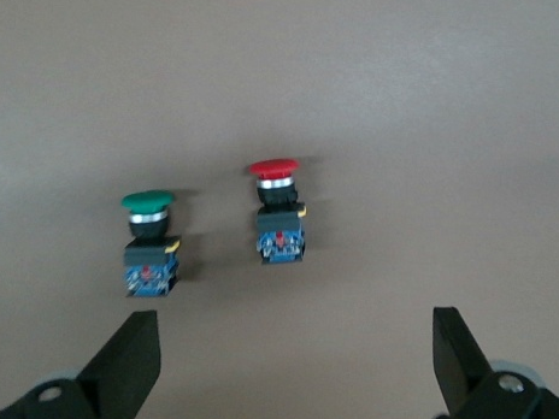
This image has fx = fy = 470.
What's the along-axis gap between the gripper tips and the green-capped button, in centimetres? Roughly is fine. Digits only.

19

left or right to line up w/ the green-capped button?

left

